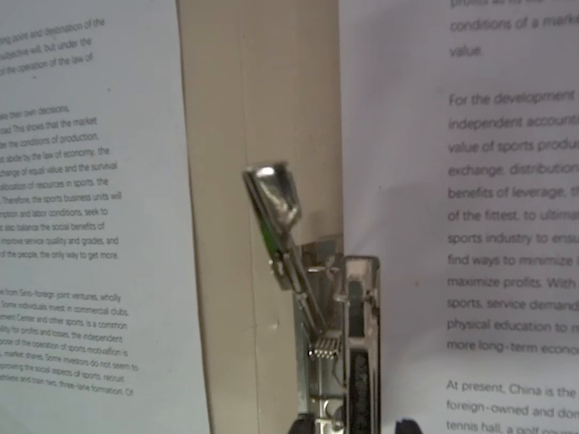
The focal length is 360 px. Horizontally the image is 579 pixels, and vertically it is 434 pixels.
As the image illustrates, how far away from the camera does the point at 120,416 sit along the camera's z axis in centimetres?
16.6

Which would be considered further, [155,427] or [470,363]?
[155,427]

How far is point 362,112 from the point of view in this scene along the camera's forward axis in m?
0.12

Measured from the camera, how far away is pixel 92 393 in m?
0.17

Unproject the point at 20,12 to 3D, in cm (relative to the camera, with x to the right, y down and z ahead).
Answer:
(-10.6, -7.8, 17.4)

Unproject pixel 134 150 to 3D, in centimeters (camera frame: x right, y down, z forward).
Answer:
(-5.8, -2.4, 15.5)

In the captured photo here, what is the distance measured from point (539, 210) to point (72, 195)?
6.97 inches

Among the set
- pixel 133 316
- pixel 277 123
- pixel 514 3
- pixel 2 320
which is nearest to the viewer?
pixel 514 3

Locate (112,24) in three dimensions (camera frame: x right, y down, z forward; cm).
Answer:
(-6.5, -6.8, 15.5)

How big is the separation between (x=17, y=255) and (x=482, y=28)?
0.674ft

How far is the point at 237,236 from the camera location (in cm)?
13.7

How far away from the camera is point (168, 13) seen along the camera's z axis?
0.14m

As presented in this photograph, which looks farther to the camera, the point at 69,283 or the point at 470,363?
the point at 69,283

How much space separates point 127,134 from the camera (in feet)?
0.51

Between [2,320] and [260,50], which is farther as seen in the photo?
[2,320]

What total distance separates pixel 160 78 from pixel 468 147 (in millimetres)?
113

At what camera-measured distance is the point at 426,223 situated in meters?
0.11

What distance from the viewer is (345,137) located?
0.390ft

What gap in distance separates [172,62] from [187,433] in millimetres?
135

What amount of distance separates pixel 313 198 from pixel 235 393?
3.03 inches

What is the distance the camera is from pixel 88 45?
161 millimetres

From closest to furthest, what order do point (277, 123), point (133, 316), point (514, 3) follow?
point (514, 3), point (277, 123), point (133, 316)

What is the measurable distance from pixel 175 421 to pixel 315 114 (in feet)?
0.42
